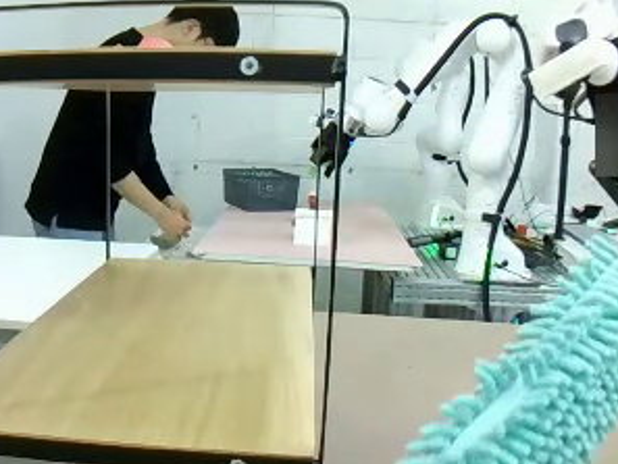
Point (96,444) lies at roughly 0.33 meters from the camera.
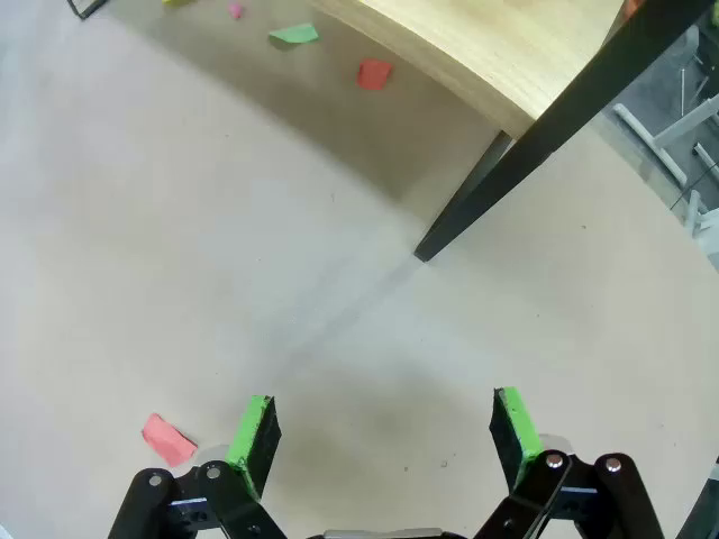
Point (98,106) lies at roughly 0.26 meters from the camera.
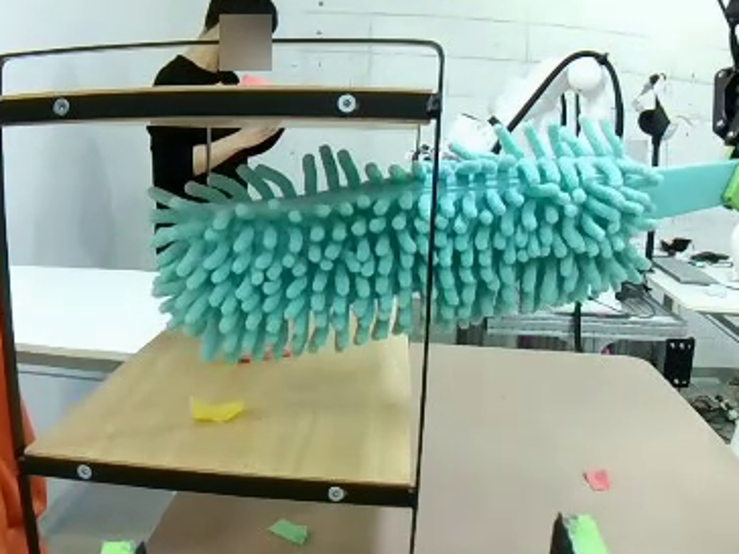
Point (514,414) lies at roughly 0.86 meters from the camera.
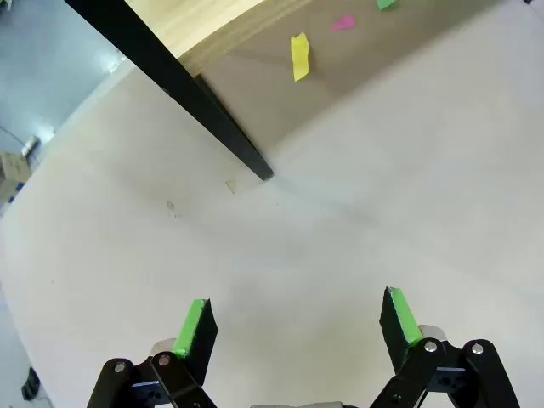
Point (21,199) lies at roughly 0.32 meters from the camera.
